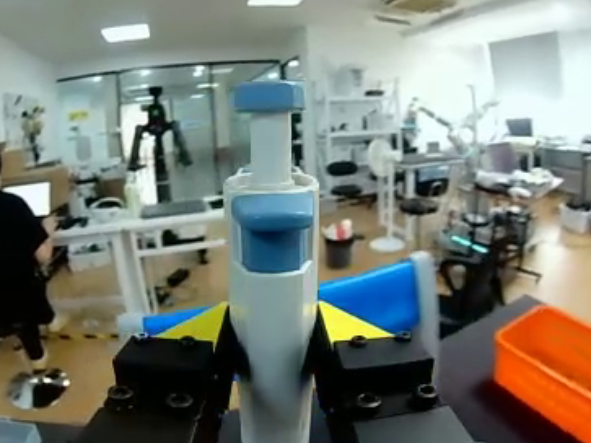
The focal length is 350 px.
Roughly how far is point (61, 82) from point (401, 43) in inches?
224.94

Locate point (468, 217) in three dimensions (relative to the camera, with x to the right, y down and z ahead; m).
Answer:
(1.417, 0.003, 2.600)

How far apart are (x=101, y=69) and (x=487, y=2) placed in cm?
588.2

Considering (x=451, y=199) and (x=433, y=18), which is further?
(x=433, y=18)

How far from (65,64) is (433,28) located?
232.92 inches

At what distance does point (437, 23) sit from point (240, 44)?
321.7 centimetres

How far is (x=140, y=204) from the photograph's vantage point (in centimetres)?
173.5

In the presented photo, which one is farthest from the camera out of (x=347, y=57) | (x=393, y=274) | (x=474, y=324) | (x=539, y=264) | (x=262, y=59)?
(x=262, y=59)

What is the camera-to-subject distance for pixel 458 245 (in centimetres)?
264.1

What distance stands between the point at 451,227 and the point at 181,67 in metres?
4.804

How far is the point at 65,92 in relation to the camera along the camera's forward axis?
4543 millimetres

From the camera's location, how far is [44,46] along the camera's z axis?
3358mm

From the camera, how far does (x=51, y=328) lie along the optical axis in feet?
5.894

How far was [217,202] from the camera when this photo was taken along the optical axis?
1.951 meters

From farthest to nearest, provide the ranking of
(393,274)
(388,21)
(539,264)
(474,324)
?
(388,21) → (539,264) → (474,324) → (393,274)

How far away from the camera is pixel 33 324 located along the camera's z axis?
4.094ft

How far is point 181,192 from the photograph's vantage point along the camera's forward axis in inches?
220.99

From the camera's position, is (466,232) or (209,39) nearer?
(466,232)

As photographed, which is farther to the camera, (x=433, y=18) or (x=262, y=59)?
(x=262, y=59)

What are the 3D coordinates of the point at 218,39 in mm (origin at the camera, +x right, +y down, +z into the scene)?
(-1188, -2845, 4817)

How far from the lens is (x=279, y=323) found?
9.4 centimetres

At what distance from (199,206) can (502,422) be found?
1.763 meters

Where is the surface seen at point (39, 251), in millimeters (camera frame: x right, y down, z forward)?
(-1108, 172, 1214)
